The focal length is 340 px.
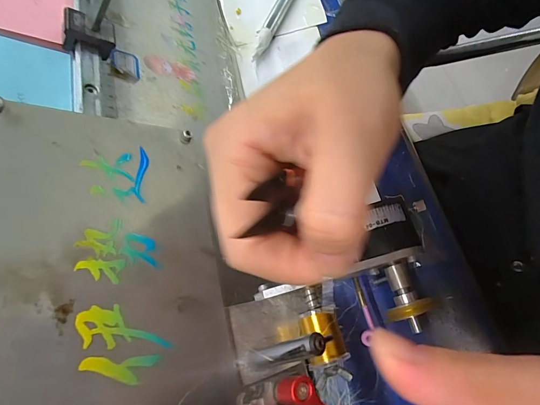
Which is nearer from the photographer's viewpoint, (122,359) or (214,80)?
(122,359)

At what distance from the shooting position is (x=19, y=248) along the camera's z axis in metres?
0.159

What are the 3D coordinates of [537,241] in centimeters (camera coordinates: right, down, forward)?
(21.9, 3.2, 25.6)

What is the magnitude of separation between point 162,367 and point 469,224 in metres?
0.370

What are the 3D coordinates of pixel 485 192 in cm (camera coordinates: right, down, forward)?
(25.6, -1.2, 37.7)

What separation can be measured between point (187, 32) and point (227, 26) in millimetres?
56

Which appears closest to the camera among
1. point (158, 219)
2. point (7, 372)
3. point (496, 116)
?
point (7, 372)

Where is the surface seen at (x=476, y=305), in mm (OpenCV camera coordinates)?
(162, 81, 255)

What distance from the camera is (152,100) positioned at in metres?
0.280

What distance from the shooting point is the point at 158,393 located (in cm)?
16.4

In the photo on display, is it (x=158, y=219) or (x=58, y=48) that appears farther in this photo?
(x=58, y=48)

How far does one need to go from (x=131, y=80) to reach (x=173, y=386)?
0.708 ft

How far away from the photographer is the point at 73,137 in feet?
0.626

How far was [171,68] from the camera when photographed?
30.4 centimetres

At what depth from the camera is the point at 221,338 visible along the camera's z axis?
0.190 meters

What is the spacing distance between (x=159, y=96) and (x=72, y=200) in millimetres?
137

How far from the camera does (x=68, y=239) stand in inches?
6.69

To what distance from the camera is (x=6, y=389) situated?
0.461 ft

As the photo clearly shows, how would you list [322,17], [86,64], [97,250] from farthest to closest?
[322,17] → [86,64] → [97,250]

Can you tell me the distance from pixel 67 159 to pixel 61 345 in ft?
0.280

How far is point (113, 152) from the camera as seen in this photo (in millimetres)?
199

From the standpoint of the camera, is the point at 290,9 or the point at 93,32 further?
the point at 290,9

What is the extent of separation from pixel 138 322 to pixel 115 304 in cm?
1.3
